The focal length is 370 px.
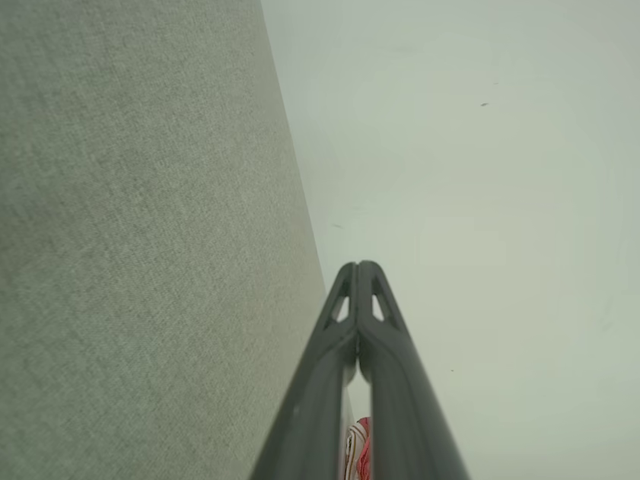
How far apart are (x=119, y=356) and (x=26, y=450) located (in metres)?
0.049

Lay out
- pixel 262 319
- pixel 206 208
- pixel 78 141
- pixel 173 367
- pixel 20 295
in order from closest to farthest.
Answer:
pixel 20 295 → pixel 78 141 → pixel 173 367 → pixel 206 208 → pixel 262 319

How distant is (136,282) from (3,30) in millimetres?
108

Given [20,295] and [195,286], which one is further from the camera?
[195,286]

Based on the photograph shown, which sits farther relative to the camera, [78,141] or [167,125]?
[167,125]

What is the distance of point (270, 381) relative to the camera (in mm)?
320

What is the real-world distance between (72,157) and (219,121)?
0.134 m

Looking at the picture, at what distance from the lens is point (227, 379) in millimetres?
256

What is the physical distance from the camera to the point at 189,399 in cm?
21.5

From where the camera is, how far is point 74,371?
0.151 m

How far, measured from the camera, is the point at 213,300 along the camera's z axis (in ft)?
0.810

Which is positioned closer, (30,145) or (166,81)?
(30,145)

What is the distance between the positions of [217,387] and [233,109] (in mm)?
210

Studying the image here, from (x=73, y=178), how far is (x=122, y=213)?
0.027 meters

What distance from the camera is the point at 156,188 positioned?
205 millimetres

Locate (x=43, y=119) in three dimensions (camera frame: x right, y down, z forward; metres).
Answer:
(-0.105, -0.046, 0.149)

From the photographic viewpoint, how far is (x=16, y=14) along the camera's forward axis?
0.464 ft

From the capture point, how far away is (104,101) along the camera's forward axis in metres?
0.177

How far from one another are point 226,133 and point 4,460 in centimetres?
22.7

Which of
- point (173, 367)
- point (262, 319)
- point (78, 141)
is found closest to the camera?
point (78, 141)

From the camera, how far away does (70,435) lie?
0.145 metres

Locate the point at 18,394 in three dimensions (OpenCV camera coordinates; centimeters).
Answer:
(-10.4, 5.4, 13.0)

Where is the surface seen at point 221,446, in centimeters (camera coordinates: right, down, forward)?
(-6.6, 13.9, 24.3)
